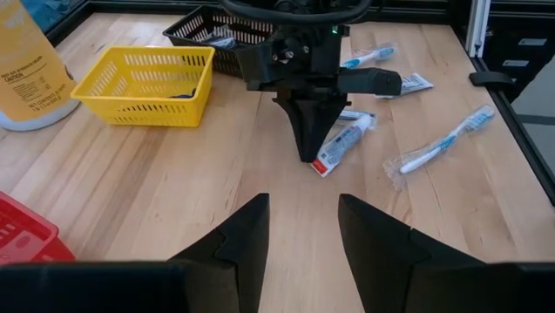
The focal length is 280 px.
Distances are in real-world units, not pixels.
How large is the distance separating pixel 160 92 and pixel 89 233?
21.9 cm

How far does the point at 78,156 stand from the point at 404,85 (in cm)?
43.4

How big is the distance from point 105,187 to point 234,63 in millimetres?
232

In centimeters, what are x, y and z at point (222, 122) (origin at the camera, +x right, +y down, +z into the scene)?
(-7.3, -4.5, 37.6)

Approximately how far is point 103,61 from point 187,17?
154 millimetres

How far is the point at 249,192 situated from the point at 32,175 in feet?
0.84

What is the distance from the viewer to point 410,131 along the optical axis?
1.182 ft

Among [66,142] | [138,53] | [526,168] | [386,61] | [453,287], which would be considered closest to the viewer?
[453,287]

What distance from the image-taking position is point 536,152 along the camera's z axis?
33.4 centimetres

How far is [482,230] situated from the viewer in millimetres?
274

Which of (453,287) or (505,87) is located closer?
(453,287)

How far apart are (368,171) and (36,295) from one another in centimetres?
31.7

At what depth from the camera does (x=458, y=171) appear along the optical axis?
31.9cm

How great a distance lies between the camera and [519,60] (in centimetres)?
55.5

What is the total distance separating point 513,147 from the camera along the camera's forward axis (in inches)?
13.36

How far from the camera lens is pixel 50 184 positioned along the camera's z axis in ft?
1.05

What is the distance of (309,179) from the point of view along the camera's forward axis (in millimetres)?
316

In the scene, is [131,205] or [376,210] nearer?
[376,210]

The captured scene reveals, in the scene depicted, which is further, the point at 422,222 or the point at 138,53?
the point at 138,53

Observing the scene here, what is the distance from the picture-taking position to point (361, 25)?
1.752 ft

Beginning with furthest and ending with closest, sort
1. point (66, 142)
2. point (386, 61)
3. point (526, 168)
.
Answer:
point (386, 61) > point (66, 142) > point (526, 168)

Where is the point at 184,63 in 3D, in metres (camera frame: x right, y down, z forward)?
(-0.133, -0.133, 0.404)

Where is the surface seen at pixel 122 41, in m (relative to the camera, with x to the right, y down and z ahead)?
(-0.282, -0.209, 0.513)
